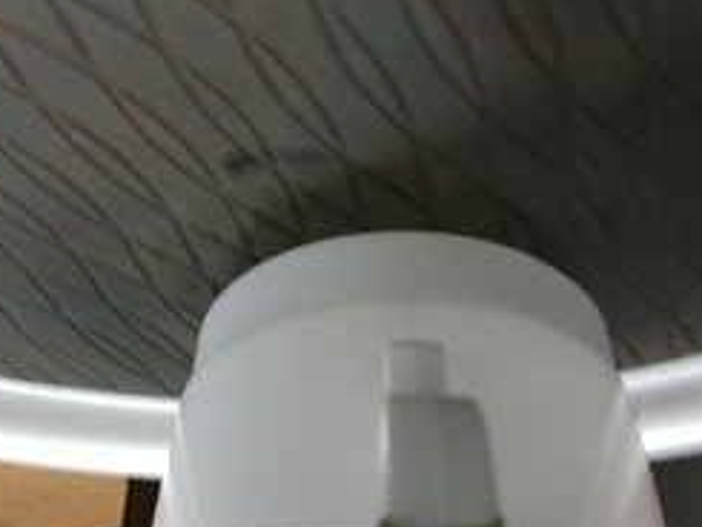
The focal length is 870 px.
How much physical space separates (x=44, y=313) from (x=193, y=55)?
0.230ft

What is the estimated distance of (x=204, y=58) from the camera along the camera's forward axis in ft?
0.34

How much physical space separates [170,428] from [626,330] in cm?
9.3

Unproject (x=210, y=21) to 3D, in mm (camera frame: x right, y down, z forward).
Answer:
(-16, -28, 100)

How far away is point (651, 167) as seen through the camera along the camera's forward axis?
0.391 feet

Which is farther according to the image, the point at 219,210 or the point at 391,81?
the point at 219,210

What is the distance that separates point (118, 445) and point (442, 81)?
0.366 ft

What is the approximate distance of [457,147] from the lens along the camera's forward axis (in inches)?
4.60

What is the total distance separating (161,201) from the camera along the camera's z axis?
12.8 cm

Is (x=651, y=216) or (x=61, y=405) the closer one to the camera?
(x=651, y=216)

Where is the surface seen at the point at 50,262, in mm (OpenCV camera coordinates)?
(-49, 0, 142)

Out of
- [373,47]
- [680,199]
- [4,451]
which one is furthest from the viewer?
[4,451]

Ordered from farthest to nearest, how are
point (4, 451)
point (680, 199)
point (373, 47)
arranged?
point (4, 451) > point (680, 199) > point (373, 47)

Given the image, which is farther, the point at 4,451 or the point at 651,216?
the point at 4,451

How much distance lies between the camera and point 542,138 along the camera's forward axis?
11.5cm

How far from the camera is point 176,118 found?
113mm

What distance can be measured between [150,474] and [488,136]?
109 mm

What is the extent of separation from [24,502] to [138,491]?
0.34m

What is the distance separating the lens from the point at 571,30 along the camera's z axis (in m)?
0.10

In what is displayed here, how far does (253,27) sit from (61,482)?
74.2 cm

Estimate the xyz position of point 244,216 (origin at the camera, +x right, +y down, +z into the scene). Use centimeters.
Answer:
(-1.6, -0.7, 13.0)

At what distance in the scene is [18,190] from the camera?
0.415ft

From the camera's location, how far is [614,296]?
5.75 inches
